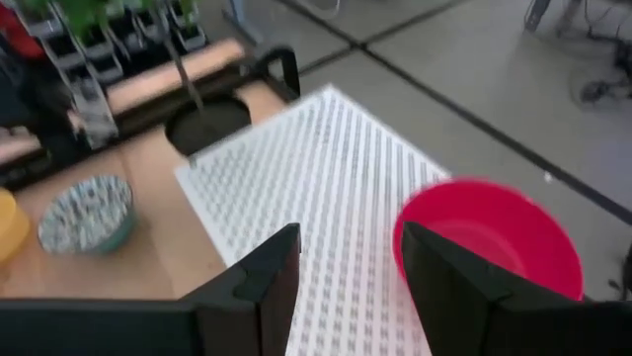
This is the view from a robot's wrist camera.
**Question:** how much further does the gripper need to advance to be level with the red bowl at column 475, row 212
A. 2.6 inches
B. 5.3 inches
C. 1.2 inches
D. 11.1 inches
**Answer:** B. 5.3 inches

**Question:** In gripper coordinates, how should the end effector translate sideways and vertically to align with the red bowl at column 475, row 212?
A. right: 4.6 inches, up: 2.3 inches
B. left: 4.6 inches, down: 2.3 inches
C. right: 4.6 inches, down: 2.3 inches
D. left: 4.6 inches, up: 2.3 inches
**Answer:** C. right: 4.6 inches, down: 2.3 inches

